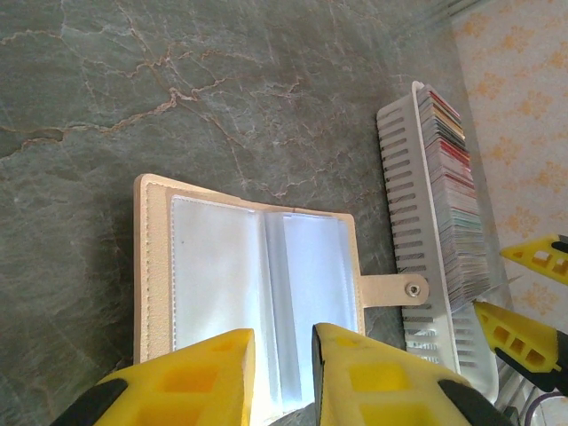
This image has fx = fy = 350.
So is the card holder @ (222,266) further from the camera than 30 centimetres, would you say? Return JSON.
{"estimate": false}
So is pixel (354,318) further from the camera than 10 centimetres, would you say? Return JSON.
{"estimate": true}
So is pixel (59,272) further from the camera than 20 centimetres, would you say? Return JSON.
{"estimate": false}
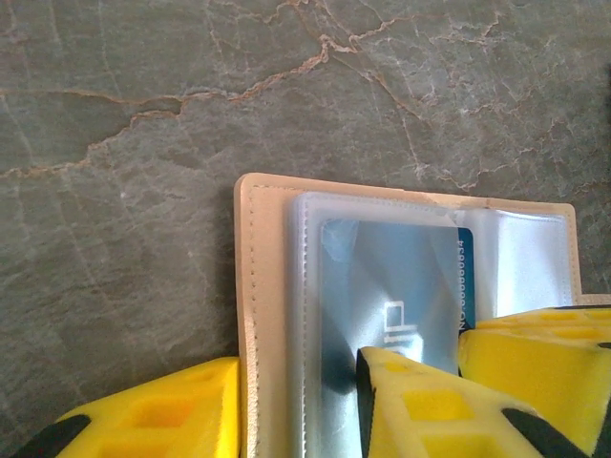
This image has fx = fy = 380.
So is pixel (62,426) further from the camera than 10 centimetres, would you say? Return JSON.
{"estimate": false}
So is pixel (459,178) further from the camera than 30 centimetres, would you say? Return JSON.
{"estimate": false}
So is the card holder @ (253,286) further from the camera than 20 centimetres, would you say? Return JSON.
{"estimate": false}
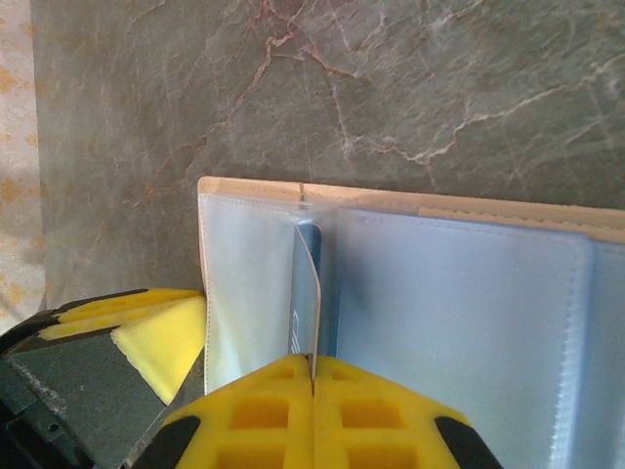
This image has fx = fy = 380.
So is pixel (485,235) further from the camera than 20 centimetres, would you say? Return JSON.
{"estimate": false}
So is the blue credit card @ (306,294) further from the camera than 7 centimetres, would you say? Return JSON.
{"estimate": true}
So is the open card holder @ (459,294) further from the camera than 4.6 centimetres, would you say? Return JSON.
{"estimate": true}
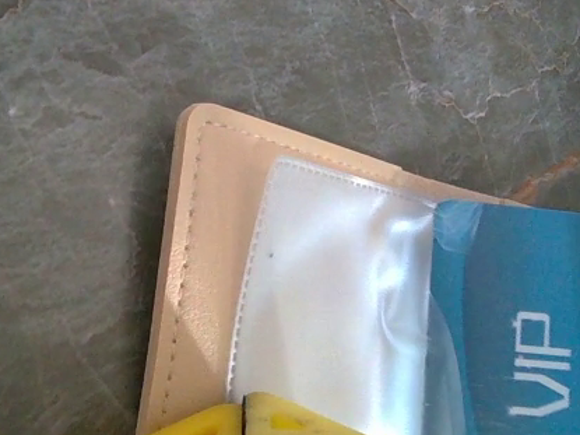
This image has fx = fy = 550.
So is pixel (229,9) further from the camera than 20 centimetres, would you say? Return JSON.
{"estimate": false}
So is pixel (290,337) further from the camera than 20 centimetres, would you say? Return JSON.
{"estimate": false}
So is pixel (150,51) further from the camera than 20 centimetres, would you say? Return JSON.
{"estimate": false}
